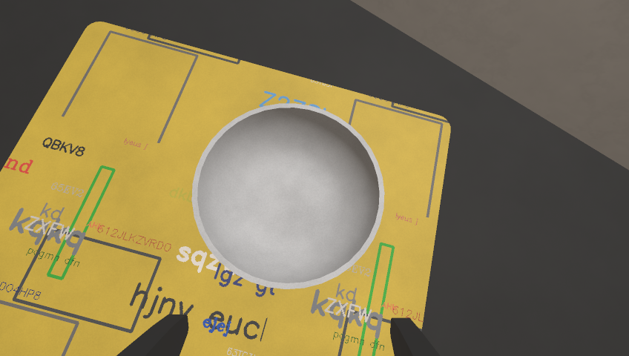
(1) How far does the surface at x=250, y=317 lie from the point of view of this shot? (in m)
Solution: 0.20 m.
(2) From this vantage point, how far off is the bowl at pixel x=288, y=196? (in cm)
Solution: 22 cm.
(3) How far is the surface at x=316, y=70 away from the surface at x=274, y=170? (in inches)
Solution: 3 in.
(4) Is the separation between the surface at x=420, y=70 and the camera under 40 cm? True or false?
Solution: True.
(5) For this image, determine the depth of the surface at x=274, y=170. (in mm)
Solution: 225 mm.
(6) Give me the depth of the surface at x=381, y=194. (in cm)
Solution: 20 cm.
